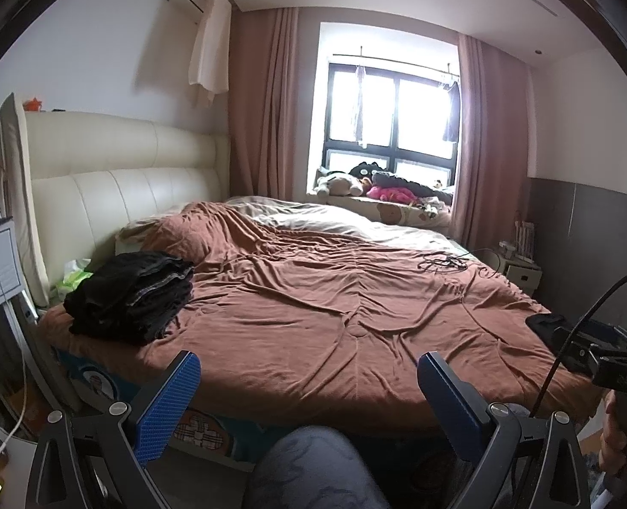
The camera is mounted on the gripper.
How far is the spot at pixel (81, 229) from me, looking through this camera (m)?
0.660 m

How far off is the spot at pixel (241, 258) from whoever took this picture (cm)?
96.3 cm

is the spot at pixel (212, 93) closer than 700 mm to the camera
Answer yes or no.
No

